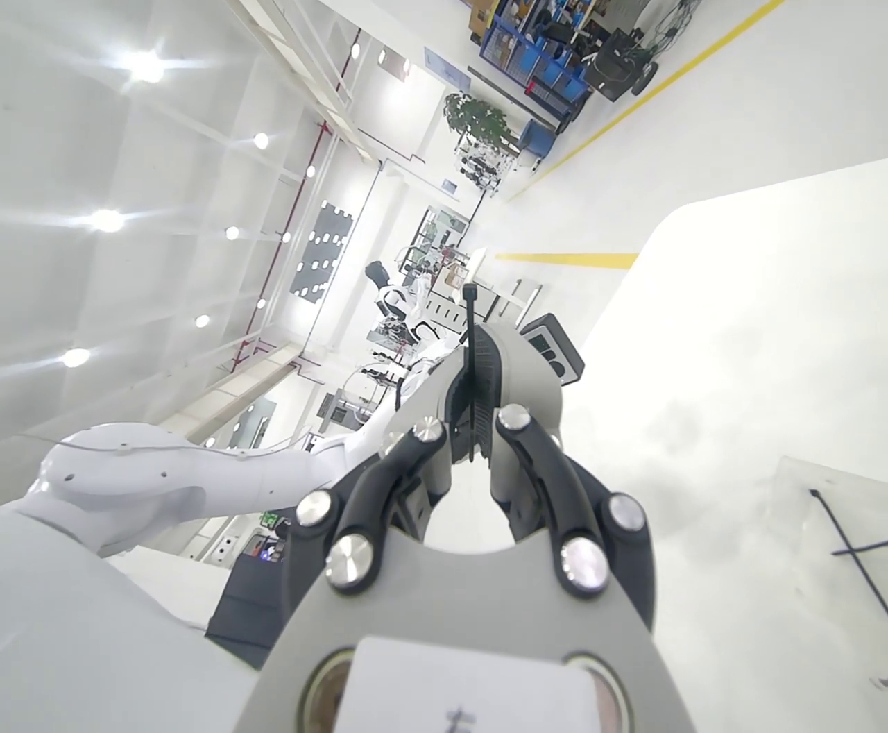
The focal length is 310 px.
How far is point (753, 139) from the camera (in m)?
1.373
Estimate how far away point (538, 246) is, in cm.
336.2
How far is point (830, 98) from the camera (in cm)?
112.7
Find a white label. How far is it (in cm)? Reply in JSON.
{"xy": [402, 686], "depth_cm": 4.3}
